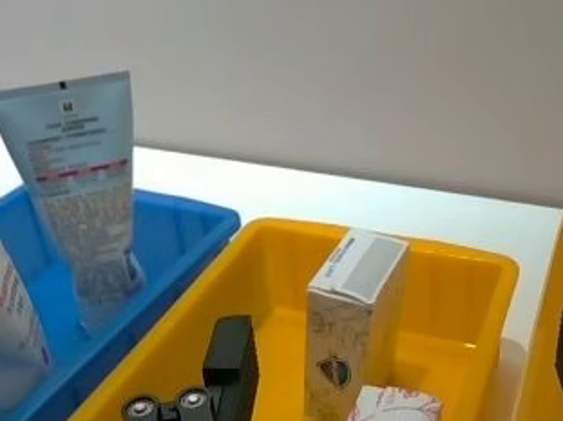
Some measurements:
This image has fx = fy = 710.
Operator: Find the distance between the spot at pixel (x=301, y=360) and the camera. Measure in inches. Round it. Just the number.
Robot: 17
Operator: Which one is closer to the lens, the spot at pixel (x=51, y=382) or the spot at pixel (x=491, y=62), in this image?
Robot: spot at pixel (x=51, y=382)
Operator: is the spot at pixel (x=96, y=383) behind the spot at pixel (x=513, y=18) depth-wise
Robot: No.
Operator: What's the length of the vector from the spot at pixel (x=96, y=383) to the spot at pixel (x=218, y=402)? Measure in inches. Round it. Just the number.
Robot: 9
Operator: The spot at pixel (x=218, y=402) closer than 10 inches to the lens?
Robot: Yes.
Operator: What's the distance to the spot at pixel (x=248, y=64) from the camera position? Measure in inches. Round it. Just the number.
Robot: 25
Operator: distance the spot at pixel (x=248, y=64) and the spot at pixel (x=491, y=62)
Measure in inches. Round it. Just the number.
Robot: 8
